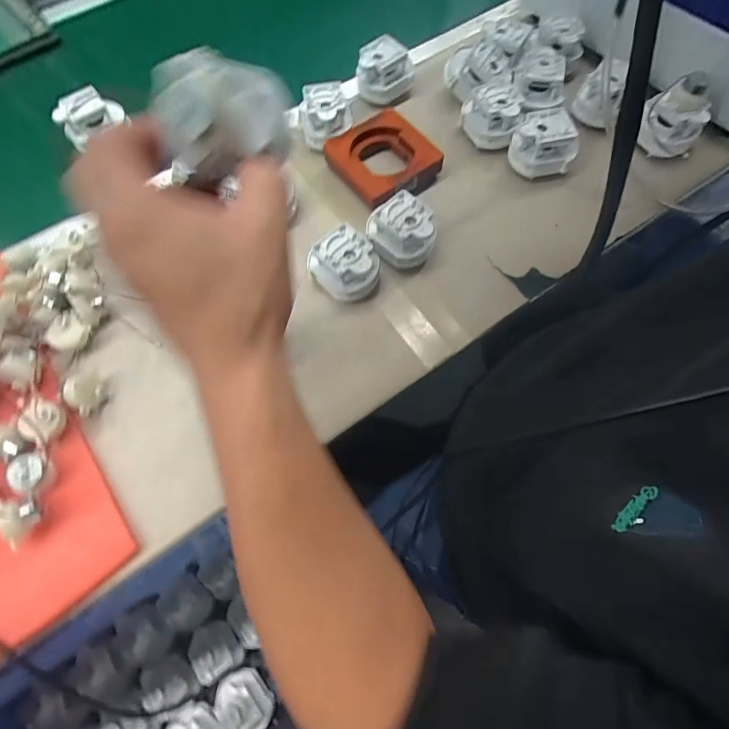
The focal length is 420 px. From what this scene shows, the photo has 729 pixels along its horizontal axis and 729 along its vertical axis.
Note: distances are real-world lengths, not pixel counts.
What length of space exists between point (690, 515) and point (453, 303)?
11.19 inches

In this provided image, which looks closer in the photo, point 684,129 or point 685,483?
point 685,483

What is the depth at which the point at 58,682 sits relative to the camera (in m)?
0.521

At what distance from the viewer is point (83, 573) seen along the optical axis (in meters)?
0.331

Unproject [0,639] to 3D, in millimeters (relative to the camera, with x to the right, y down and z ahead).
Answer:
(-271, 204, 311)

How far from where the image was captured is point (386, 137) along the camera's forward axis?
47.3cm

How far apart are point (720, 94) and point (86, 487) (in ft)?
2.403

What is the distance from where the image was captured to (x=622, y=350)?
28.2cm

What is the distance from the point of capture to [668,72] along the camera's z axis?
418 mm

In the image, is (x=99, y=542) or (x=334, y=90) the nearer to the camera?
(x=99, y=542)

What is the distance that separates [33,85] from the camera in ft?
2.128

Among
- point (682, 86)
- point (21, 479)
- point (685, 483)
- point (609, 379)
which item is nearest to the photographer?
point (685, 483)

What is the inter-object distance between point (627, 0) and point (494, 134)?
0.509 feet

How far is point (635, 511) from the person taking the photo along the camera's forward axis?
0.618 ft

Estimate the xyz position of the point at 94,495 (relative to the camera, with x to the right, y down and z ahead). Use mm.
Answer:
(-229, 111, 356)

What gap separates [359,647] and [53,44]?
0.858m

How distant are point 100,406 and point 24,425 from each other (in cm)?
5.5

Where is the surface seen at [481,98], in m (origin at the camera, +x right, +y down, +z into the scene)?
(0.128, -0.293, 0.462)

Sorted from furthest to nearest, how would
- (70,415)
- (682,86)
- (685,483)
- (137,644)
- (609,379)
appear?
(137,644) > (682,86) > (70,415) > (609,379) > (685,483)

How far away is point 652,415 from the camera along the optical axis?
0.200m

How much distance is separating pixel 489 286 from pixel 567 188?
149 mm

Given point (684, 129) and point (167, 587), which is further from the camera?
point (167, 587)

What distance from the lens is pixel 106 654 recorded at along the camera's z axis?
534 millimetres
